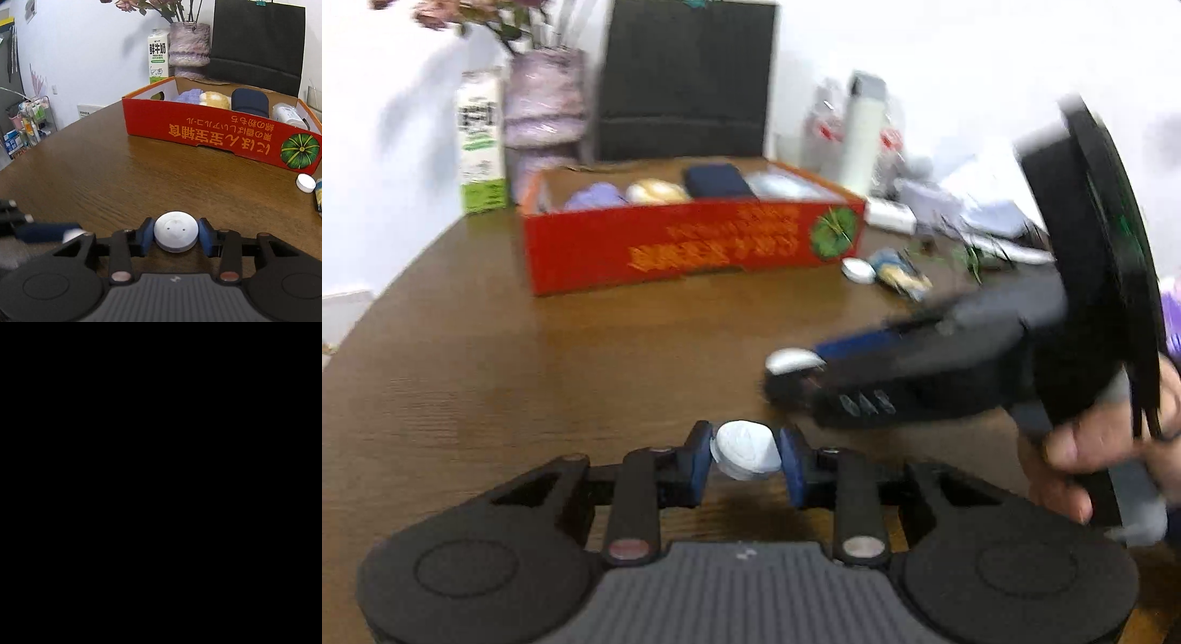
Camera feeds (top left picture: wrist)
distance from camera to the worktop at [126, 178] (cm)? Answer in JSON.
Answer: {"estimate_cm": 23.4}
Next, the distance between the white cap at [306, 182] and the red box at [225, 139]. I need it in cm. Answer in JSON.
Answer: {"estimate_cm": 13.1}
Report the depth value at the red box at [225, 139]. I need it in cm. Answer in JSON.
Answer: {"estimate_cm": 25.1}
